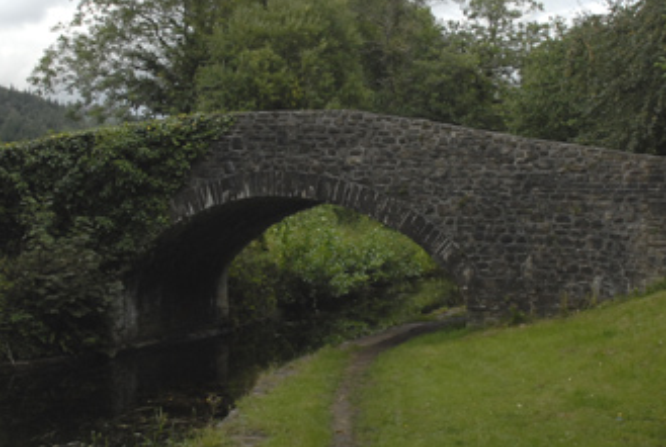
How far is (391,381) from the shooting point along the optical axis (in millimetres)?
10902

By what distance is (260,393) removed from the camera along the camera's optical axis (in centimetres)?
1112

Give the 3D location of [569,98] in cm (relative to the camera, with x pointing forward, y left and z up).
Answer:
(2253, -652, 345)

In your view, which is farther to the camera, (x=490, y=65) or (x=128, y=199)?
(x=490, y=65)

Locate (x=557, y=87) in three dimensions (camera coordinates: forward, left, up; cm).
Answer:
(2324, -638, 385)

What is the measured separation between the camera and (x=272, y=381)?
39.0ft

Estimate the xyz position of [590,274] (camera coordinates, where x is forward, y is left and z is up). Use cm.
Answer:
(1266, -396, -78)

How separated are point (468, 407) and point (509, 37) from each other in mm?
33718

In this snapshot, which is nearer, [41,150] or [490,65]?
[41,150]

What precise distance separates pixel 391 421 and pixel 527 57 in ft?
89.7

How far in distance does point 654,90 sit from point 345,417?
1195 cm

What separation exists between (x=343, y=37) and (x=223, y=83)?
5.00 metres

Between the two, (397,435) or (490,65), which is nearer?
(397,435)

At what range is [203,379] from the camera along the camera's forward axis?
14.0 meters

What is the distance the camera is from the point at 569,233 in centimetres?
1276

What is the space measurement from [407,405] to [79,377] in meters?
7.19

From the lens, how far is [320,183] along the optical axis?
14.2 meters

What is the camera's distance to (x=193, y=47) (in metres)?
30.6

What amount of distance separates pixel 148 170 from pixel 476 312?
21.1 ft

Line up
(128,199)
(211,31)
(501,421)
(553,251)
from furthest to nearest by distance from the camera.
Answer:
(211,31) → (128,199) → (553,251) → (501,421)

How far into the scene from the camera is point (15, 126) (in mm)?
77213

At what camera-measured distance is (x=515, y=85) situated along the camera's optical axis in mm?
34621

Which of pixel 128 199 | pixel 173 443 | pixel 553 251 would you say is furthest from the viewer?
pixel 128 199
